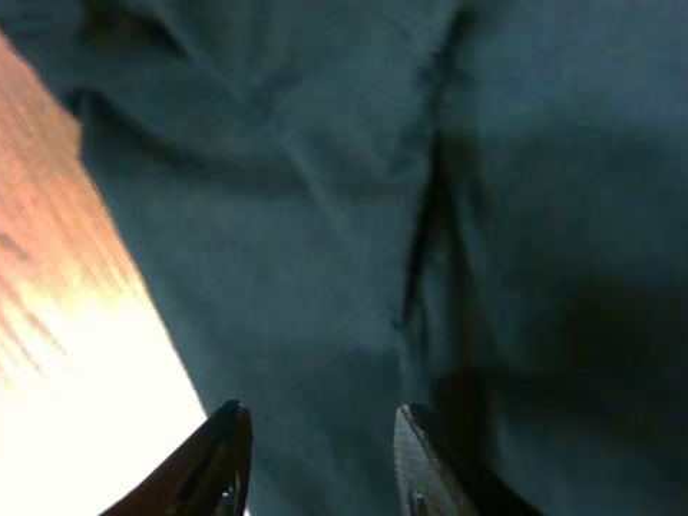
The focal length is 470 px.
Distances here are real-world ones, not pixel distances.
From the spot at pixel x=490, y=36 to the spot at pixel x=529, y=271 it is 5.5 cm.
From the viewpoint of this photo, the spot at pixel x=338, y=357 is 13.7 cm away.
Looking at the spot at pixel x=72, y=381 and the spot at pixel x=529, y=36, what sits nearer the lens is the spot at pixel x=529, y=36.
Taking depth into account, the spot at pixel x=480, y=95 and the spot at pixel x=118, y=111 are 12.0 cm apart.
